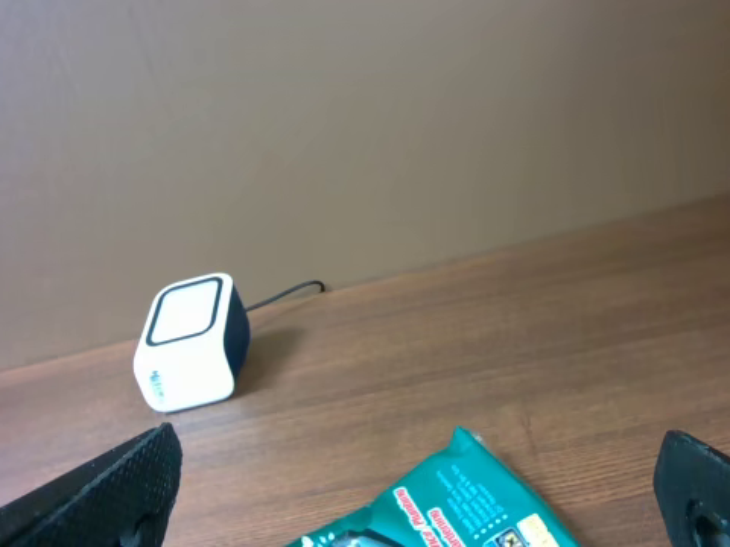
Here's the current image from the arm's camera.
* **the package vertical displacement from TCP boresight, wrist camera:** Down: 15.6cm.
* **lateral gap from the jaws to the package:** Right: 2.1cm.
